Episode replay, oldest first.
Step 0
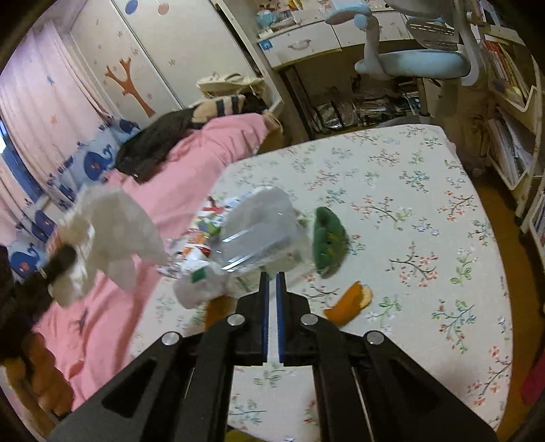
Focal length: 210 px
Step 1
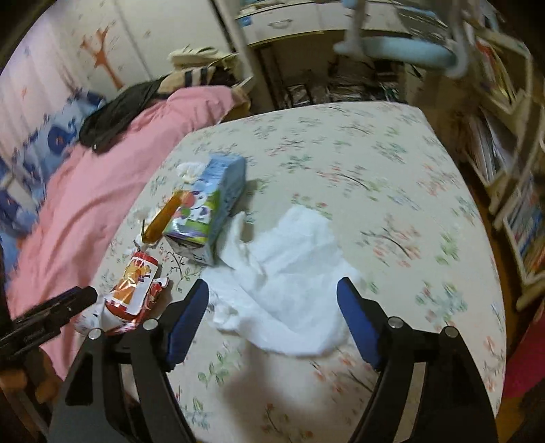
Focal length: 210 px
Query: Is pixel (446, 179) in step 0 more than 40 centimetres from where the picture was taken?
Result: No.
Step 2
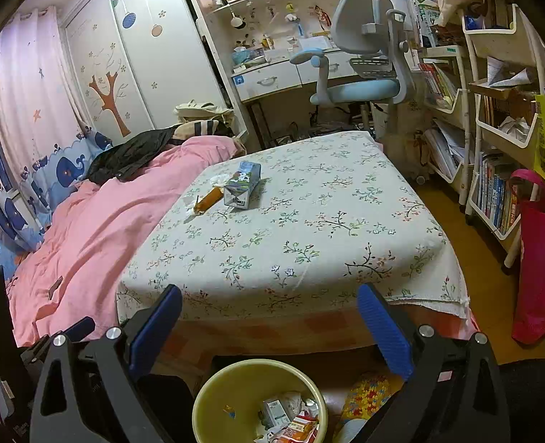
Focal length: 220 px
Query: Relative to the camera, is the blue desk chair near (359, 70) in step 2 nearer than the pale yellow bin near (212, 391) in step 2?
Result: No.
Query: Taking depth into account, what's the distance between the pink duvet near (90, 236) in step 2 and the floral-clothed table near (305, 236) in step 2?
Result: 49.3 centimetres.
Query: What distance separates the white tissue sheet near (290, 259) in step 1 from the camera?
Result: 17.1 centimetres.
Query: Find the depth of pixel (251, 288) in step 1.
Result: 16.1 centimetres.
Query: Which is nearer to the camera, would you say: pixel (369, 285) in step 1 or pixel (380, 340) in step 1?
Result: Pixel (380, 340) in step 1.
